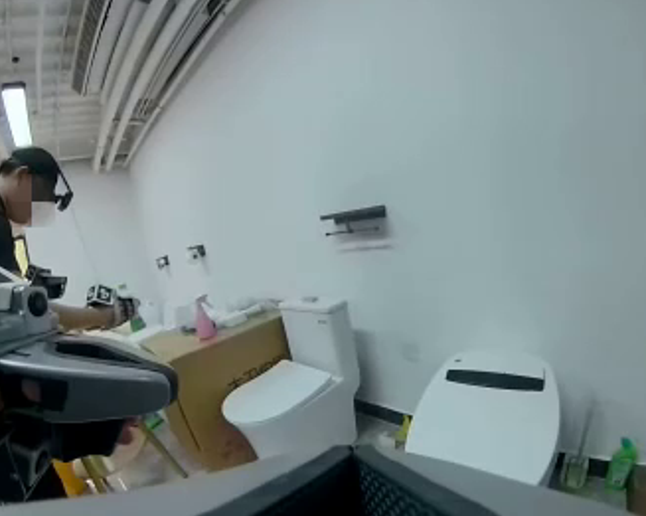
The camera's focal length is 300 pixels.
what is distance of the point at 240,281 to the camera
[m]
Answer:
About 2.35 meters.
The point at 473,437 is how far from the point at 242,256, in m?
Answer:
About 1.95 meters.
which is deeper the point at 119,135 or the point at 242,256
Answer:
The point at 119,135.
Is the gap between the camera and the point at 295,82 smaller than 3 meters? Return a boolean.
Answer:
True
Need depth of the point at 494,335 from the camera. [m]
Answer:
About 1.01 meters.
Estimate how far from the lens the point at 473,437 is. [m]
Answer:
About 0.65 meters.
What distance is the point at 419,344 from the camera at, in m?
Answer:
About 1.26 meters.
